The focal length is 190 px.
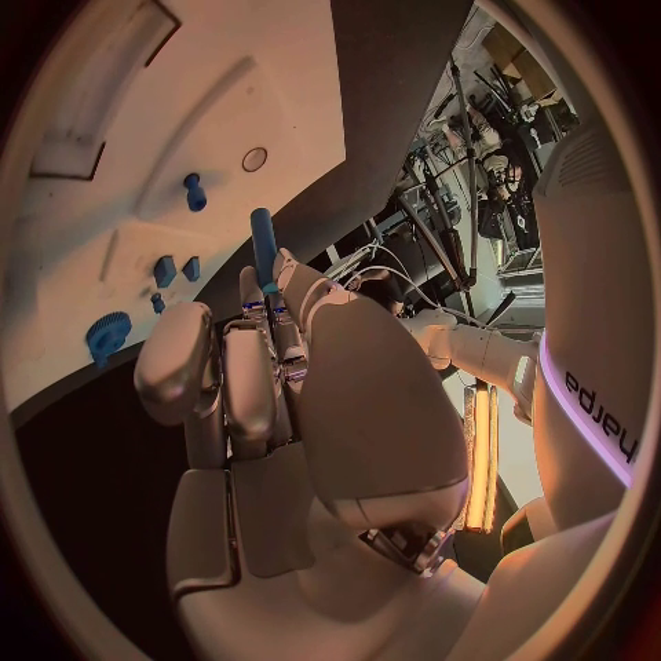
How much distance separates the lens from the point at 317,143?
0.510 ft

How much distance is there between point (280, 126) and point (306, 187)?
0.120 metres

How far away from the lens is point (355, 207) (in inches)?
16.34

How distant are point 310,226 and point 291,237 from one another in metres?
0.045

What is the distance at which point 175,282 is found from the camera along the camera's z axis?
19.5 centimetres

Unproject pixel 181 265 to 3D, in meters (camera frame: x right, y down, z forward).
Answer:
(-0.167, -0.060, 0.172)

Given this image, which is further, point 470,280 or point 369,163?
point 470,280

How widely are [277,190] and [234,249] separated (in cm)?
10.3

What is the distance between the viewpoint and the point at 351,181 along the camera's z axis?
280 millimetres

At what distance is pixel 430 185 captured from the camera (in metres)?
0.532

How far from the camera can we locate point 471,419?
491mm

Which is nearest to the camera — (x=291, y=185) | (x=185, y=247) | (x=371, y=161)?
(x=185, y=247)

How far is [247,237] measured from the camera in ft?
0.790

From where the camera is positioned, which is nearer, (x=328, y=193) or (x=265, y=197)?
(x=265, y=197)

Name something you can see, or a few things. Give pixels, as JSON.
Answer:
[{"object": "blue cylinder", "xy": [263, 248]}]

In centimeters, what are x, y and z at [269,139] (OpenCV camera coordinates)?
(-4.5, -12.2, 11.5)

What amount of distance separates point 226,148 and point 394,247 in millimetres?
1508

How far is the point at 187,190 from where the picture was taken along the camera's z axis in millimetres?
103
